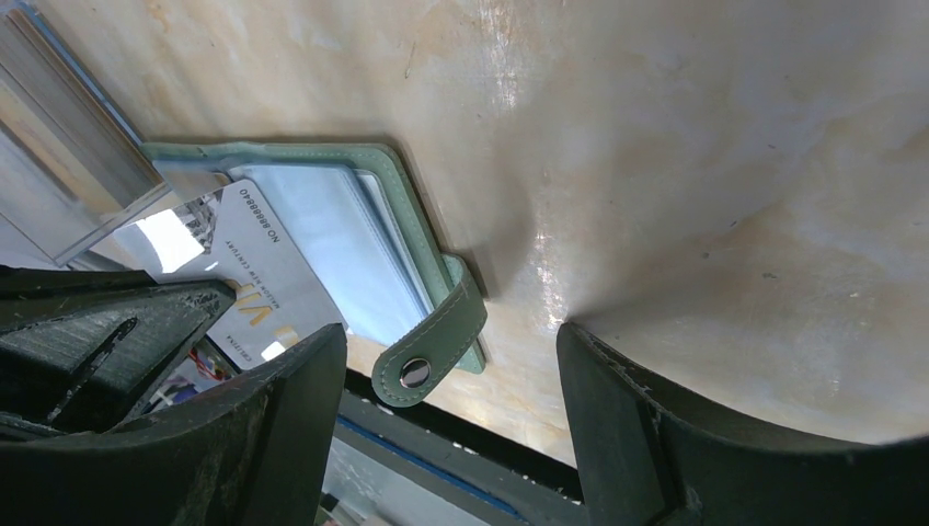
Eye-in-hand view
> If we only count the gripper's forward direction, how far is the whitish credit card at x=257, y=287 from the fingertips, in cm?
About 4.1 cm.
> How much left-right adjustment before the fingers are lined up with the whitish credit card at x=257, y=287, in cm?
Left by 8.3 cm.
